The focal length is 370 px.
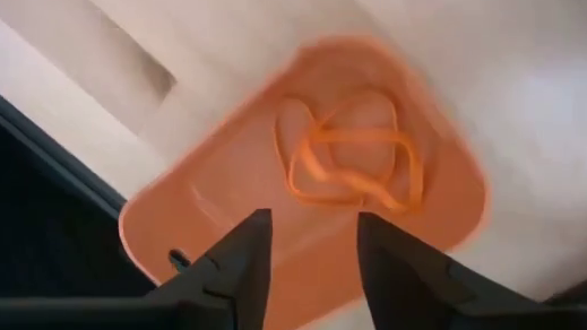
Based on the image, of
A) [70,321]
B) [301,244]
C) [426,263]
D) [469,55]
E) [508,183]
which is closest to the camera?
[70,321]

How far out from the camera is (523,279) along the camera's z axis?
8.56 inches

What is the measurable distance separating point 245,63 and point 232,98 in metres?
0.021

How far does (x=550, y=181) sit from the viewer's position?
19.2cm

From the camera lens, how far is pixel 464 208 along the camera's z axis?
150 mm

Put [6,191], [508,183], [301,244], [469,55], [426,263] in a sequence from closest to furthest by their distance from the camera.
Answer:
[426,263] → [469,55] → [508,183] → [301,244] → [6,191]

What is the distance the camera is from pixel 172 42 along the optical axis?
19.4cm

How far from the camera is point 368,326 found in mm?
251

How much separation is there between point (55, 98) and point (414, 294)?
0.234 metres

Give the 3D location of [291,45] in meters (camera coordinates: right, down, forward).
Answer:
(-0.001, -0.060, 0.185)

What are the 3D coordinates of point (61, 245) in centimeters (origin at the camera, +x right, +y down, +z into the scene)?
(-17.4, 6.1, 26.9)

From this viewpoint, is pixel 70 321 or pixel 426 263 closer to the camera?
pixel 70 321

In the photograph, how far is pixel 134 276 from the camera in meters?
0.267

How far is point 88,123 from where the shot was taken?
223 mm

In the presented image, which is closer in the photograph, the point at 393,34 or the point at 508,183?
the point at 393,34

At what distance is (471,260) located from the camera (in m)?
0.218

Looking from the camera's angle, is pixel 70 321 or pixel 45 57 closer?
pixel 70 321

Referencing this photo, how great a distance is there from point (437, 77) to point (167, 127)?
150 millimetres

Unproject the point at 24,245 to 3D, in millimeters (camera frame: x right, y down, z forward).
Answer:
(-208, 63, 276)

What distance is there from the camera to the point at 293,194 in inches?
8.27

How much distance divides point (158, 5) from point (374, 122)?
5.03 inches

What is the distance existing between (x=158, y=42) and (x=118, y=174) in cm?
9.2
